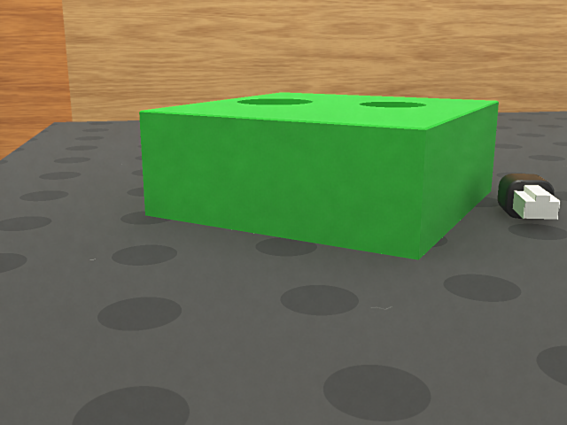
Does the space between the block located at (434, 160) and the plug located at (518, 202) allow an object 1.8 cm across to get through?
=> no
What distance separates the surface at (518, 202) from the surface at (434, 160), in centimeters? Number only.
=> 5.2
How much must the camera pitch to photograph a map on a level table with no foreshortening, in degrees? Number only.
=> 75
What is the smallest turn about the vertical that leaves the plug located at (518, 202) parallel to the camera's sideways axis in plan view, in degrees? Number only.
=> 84
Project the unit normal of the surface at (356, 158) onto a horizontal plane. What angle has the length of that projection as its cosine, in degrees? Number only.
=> 0
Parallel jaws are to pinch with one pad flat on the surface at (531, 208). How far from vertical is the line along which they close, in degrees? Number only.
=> 90
